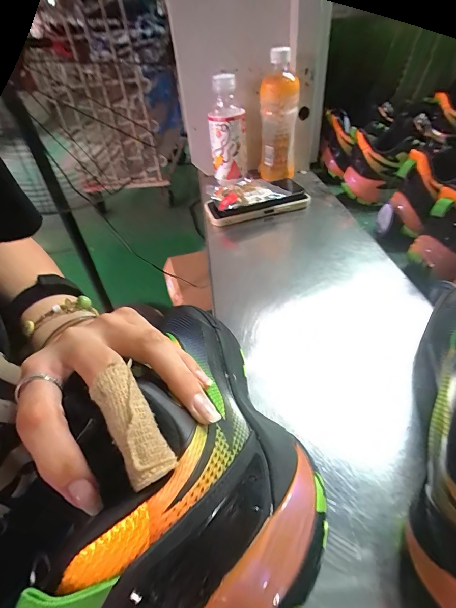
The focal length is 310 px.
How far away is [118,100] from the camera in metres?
1.631

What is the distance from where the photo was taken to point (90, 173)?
1.930 meters

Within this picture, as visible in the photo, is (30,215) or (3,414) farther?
(30,215)

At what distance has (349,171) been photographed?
0.558 m

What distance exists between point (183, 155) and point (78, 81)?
951mm

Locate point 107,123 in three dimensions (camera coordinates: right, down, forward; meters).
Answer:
(-0.675, -1.005, 1.737)

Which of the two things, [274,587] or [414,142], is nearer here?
[274,587]

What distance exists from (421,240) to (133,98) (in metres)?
1.755

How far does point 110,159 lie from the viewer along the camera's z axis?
1863 mm

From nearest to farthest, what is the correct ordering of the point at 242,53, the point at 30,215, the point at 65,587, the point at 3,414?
the point at 65,587 < the point at 3,414 < the point at 30,215 < the point at 242,53

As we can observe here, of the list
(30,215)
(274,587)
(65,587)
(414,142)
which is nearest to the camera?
(65,587)

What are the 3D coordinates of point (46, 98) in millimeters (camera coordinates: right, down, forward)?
(-1005, -1137, 1722)

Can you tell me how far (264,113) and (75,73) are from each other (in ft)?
5.179

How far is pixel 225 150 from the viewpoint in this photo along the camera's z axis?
22.19 inches

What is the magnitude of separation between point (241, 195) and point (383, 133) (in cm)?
31.5

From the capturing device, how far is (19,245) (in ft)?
0.997

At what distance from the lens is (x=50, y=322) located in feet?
0.798

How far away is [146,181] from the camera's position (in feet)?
6.290

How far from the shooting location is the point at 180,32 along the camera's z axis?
488 millimetres

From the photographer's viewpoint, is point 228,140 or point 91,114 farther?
point 91,114

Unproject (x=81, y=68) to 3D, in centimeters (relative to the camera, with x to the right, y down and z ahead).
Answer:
(-74.5, -119.1, 157.7)

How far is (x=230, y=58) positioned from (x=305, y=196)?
28.7 cm

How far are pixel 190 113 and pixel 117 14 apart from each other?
51.71 inches
